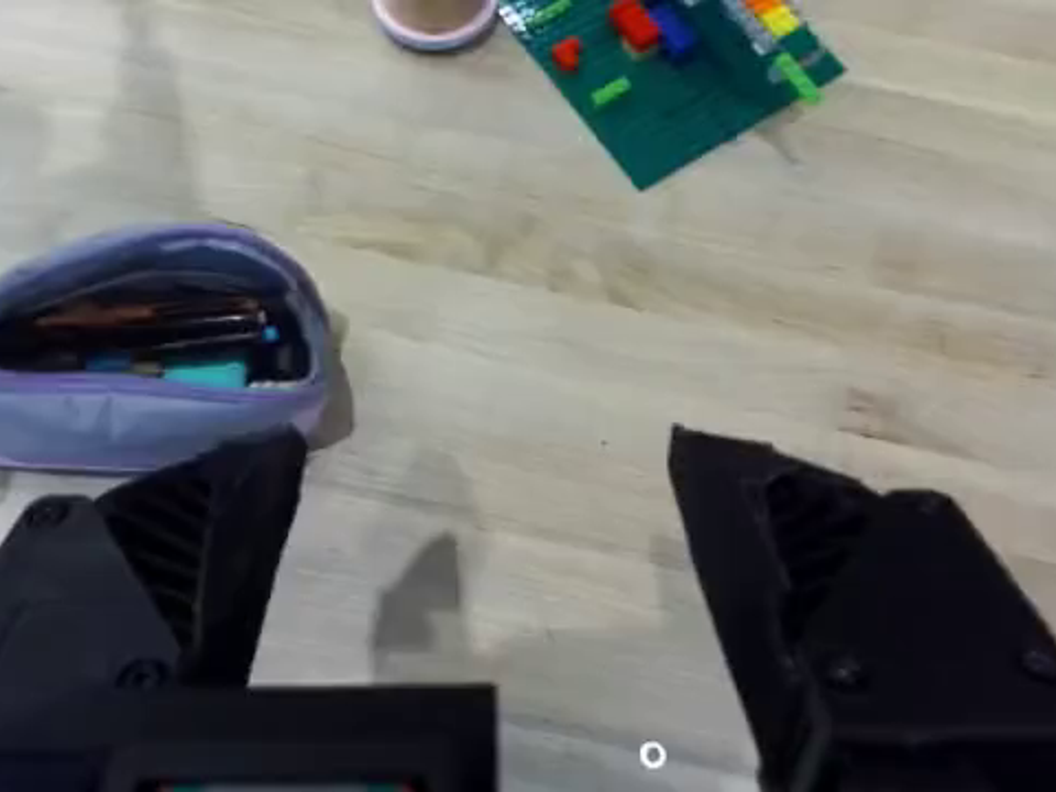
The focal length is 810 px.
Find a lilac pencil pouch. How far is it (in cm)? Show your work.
Position in the image: (100, 421)
Opposite edges: (66, 248), (118, 471)
Size in the image = sqrt((118 - 66)^2 + (471 - 248)^2) = 229 px
Actual size ≈ 10.4 cm
Distance from the camera = focal length * actual size / size in the image = 810 * 10.4 / 229 = 36.8 cm
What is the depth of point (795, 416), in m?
0.436
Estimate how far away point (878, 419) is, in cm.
43.7
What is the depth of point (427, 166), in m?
0.477
